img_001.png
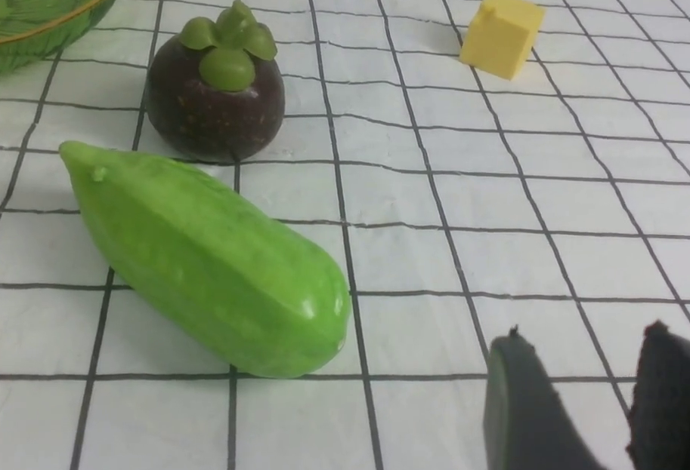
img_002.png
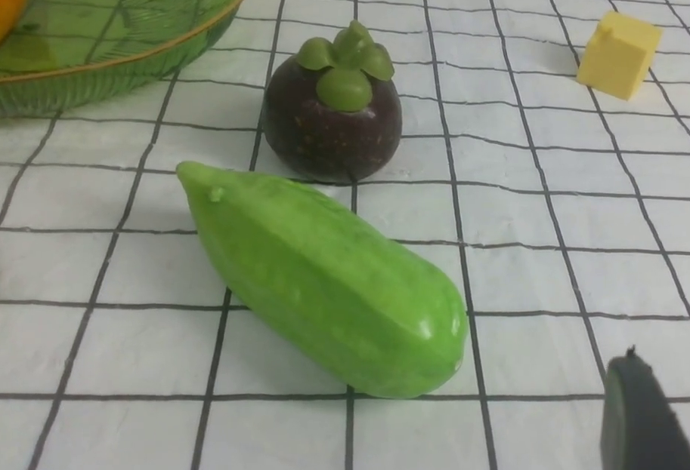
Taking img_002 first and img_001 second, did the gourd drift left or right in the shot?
left
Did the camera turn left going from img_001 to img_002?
yes
